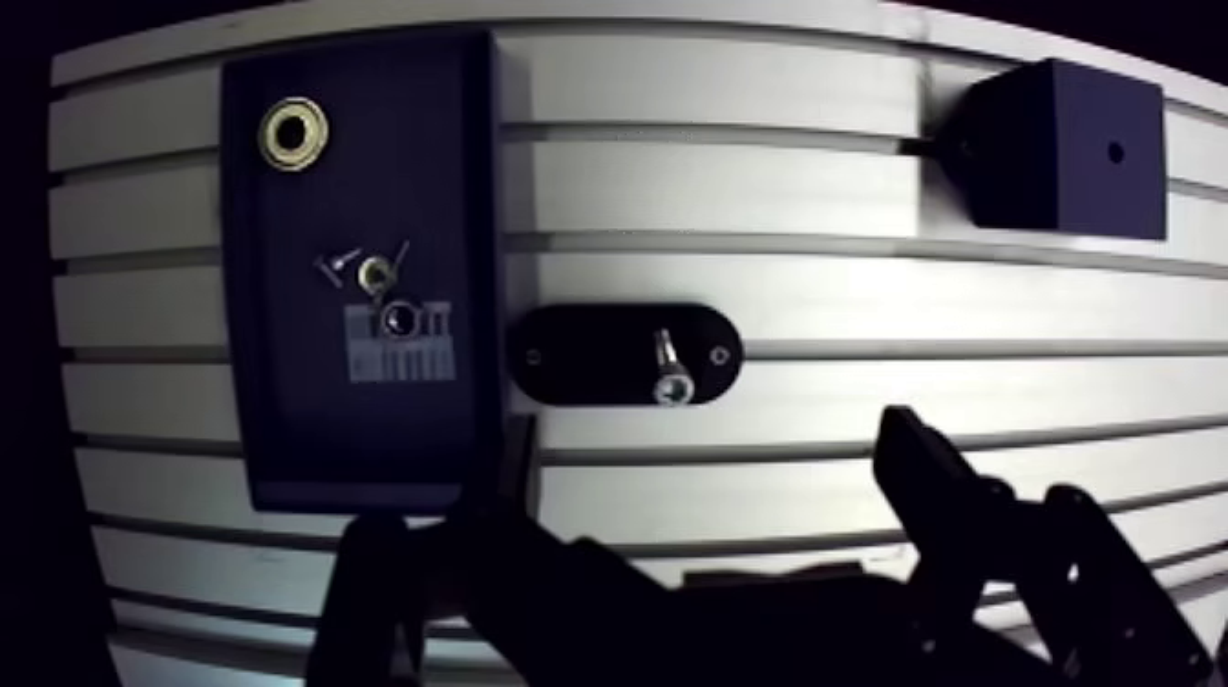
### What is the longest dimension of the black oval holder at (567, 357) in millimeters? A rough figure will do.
approximately 106 mm

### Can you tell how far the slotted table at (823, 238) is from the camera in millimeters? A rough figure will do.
approximately 317 mm

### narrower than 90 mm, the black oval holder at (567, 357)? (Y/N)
Y

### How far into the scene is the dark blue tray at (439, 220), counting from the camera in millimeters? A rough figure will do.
approximately 303 mm

